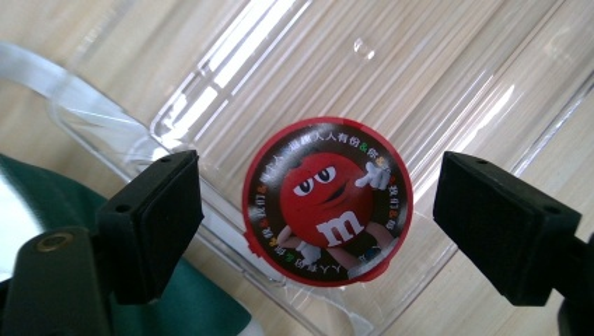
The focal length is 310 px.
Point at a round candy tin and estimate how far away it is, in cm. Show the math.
Position in the image: (328, 191)
Opposite edges: (243, 202), (412, 202)
Apparent size = 412 - 243 = 169 px
Real size ≈ 5.3 cm
Distance = focal length × real size / apparent size = 310 × 5.3 / 169 = 9.7 cm
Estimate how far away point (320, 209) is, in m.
0.096
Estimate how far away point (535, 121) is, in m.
0.192
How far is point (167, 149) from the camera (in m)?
0.194
